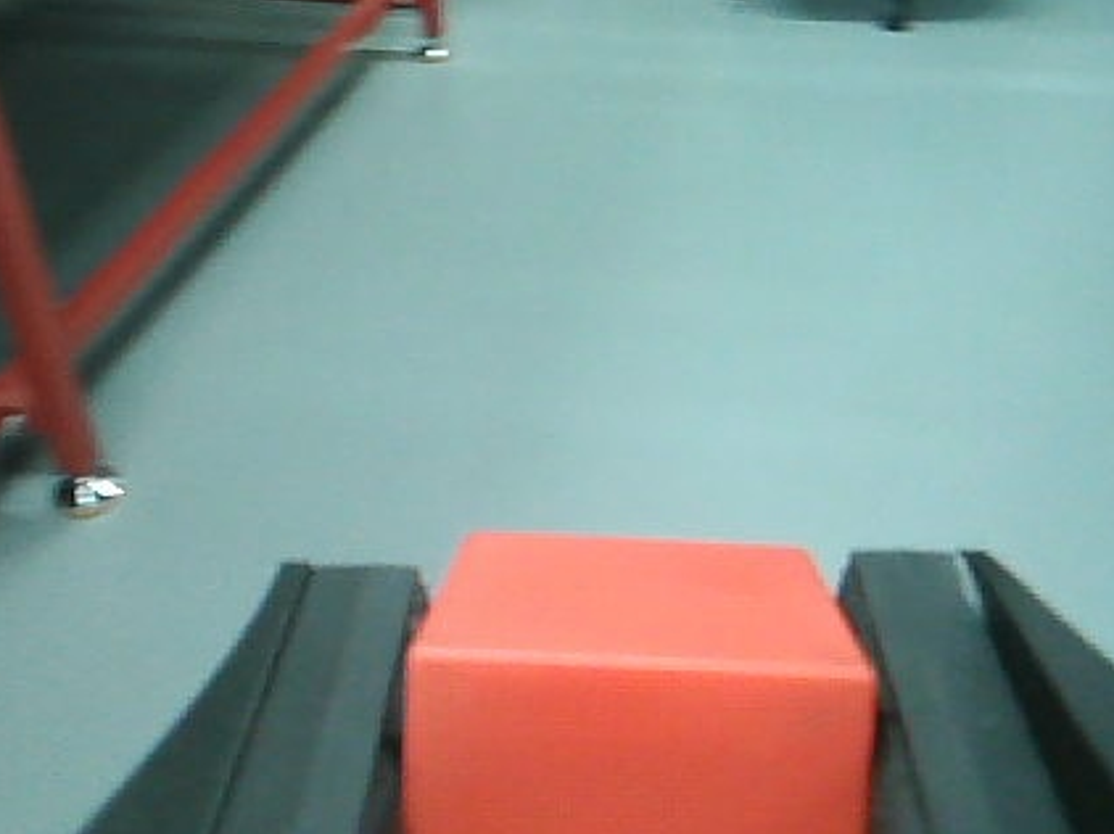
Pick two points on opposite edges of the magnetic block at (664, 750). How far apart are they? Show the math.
Real size ≈ 3.4 cm
Opposite edges: (405, 750), (869, 750)
Apparent size = 869 - 405 = 464 px
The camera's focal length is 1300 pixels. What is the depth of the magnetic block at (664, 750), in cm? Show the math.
Depth = focal length · real size / apparent size = 1300 · 3.4 / 464 = 9.5 cm
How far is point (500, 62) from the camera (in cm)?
267.0
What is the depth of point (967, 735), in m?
0.092
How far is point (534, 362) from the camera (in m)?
1.809
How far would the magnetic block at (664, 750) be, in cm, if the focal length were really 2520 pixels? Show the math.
Depth = focal length · real size / apparent size = 2520 · 3.4 / 464 = 18.5 cm
